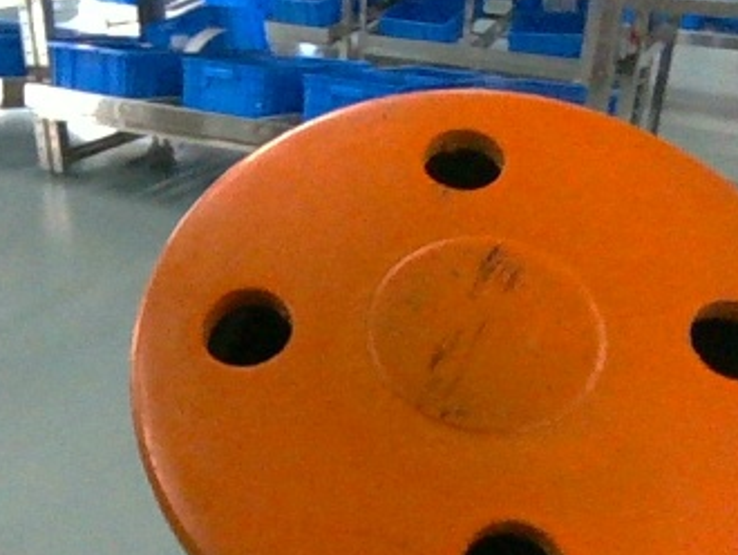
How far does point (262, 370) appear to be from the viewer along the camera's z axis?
0.209 ft

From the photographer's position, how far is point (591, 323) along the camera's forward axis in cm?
6.5

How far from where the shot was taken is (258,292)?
2.58 inches

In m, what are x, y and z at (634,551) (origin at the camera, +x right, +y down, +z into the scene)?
(0.019, 0.019, 0.063)

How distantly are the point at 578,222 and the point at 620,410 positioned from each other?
0.046 feet

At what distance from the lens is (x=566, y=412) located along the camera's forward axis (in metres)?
0.06

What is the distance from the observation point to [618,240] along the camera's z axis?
67mm

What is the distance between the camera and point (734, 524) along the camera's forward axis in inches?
2.49

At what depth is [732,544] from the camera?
6.3 cm

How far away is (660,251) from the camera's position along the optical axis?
0.07 meters

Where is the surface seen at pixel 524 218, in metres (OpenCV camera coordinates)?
(0.011, -0.004, 0.067)

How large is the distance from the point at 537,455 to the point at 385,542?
12mm

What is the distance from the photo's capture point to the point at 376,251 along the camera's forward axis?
6.6cm

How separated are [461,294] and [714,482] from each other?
2.2 centimetres

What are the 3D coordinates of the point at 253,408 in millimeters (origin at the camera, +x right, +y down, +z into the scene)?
(-8, 9, 63)
